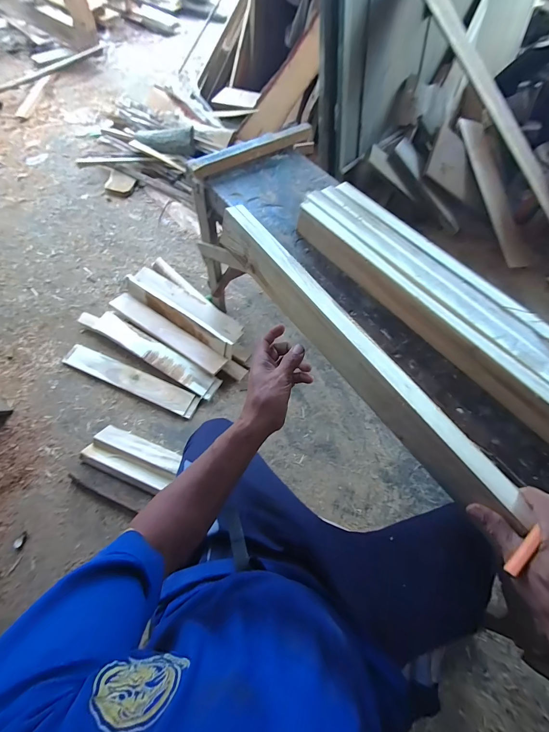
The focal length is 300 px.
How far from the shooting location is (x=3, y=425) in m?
0.895

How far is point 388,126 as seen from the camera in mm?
1285

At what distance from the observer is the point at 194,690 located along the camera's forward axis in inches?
8.96

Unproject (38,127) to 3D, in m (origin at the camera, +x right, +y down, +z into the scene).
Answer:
(-1.191, -1.206, 1.538)

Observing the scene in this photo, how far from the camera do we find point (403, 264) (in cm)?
51.6

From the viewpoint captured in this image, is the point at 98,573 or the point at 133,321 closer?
the point at 98,573

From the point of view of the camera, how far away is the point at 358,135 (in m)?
1.185

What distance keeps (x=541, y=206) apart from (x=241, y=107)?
4.538 ft

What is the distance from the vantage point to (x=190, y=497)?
37.6 cm

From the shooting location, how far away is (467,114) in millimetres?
1434

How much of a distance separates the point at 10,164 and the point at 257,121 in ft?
3.845

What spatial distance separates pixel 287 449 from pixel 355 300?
1.663ft

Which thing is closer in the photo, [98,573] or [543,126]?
[98,573]

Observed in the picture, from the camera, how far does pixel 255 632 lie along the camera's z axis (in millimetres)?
322

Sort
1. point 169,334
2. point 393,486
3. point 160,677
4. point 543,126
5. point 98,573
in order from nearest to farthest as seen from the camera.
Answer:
point 160,677, point 98,573, point 393,486, point 169,334, point 543,126

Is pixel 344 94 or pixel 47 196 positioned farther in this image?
pixel 47 196

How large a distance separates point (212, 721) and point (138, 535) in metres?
0.194

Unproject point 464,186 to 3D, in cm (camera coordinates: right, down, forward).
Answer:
(77.3, -73.3, 124.2)

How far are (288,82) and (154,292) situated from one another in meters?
1.042

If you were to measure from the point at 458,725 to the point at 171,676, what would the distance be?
2.688 feet

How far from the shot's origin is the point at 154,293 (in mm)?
1025

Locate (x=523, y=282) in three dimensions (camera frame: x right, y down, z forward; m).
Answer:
(1.003, -0.335, 1.228)

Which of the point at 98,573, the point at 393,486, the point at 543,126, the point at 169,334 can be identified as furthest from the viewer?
the point at 543,126
